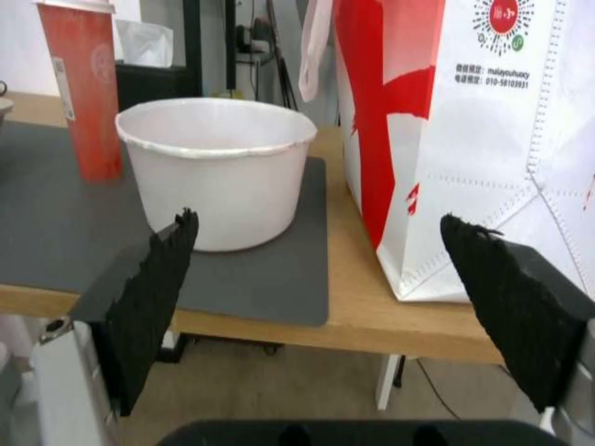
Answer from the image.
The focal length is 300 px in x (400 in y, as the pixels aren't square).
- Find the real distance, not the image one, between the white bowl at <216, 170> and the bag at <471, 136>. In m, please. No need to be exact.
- The bag at <471, 136> lies at a distance from the white bowl at <216, 170> of about 0.22m.
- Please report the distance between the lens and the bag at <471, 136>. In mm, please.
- The bag at <471, 136> is at a depth of 247mm.
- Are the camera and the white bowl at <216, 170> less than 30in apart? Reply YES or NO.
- YES
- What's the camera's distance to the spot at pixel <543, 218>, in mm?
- Measured from the camera, the spot at pixel <543, 218> is 262mm away.
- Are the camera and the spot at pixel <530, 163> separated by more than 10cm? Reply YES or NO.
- YES
